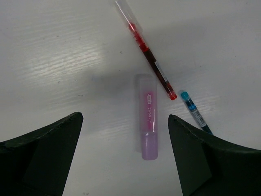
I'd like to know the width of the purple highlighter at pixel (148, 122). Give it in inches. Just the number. 1.0
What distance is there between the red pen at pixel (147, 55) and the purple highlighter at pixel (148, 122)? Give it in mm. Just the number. 91
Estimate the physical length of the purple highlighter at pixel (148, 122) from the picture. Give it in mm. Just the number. 127
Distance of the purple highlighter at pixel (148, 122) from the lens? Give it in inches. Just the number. 8.9
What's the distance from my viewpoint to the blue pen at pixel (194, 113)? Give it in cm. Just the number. 22.9
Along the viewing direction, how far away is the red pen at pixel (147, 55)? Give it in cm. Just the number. 20.3
